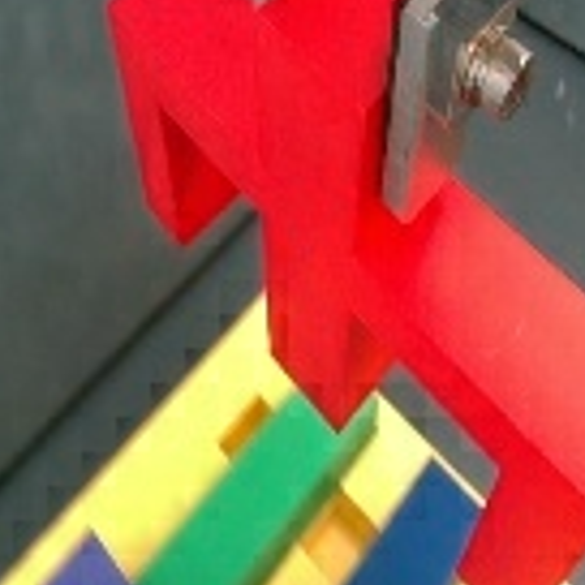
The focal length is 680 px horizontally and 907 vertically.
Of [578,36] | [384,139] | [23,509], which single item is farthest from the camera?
[578,36]

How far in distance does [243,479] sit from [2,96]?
242 mm

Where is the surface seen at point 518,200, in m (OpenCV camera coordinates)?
(0.179, -0.055, 0.526)

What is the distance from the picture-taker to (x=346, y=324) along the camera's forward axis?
17.2 centimetres

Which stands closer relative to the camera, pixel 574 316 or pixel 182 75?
pixel 574 316

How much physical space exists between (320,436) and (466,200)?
0.205 metres

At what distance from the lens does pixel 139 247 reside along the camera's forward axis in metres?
0.473

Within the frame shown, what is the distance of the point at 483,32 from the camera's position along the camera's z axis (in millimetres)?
109

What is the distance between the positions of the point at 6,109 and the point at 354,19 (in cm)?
35.0

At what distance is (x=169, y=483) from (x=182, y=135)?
199 millimetres

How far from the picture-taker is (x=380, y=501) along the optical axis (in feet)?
1.187

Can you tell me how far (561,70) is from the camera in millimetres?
594

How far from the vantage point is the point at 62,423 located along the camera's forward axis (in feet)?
1.481

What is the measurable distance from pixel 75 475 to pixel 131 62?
0.945 feet

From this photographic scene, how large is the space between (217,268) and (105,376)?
9.9 cm

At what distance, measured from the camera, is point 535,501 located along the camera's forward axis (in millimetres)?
144

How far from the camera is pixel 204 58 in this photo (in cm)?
18.3

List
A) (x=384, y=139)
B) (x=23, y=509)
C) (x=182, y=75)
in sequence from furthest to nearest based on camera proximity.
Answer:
(x=23, y=509) > (x=182, y=75) > (x=384, y=139)

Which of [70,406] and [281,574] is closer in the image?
[281,574]

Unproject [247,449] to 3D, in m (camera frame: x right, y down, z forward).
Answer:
(-0.023, 0.060, 0.348)

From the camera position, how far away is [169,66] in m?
0.182

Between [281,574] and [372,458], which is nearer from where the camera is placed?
[281,574]

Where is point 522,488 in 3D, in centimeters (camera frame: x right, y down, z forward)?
(5.0, 3.2, 14.5)
